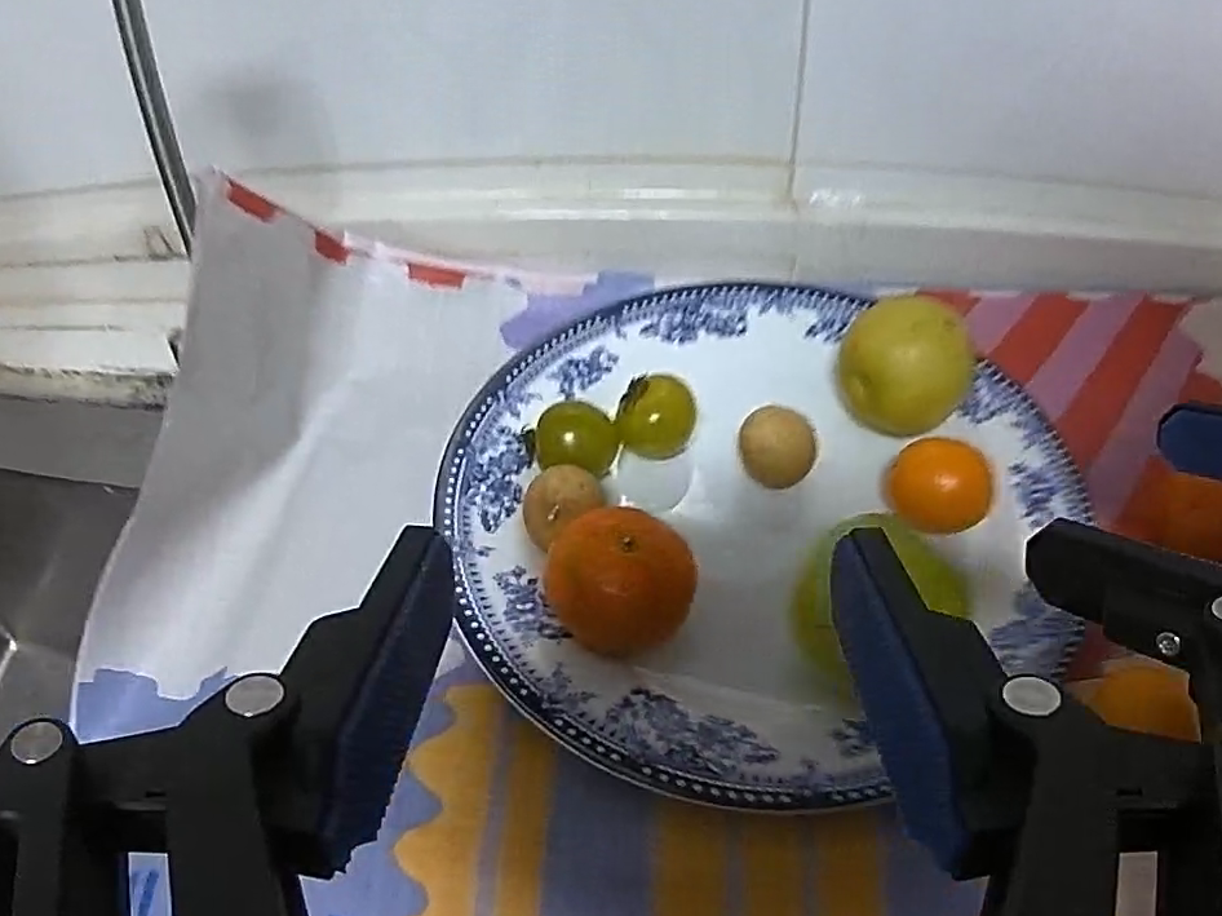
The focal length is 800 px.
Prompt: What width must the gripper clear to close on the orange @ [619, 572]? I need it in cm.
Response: 4.1 cm

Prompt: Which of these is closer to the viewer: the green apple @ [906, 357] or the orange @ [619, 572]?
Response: the orange

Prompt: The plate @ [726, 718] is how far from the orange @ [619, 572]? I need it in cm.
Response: 4.9 cm

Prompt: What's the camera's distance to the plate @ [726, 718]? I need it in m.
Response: 0.192 m

